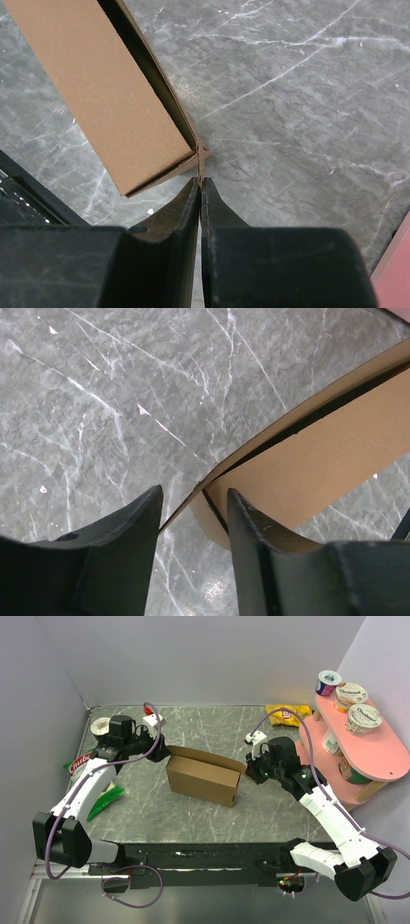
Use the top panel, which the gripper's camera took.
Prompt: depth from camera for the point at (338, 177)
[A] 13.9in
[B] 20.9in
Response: A

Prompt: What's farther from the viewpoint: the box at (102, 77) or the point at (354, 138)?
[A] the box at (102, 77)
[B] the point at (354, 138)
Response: B

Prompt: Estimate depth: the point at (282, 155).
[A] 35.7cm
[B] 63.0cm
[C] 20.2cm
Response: A

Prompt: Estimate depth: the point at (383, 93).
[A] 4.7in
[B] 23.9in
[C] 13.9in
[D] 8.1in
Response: C

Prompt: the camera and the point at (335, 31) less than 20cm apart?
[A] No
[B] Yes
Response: A

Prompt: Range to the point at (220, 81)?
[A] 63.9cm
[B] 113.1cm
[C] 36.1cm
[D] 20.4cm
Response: C

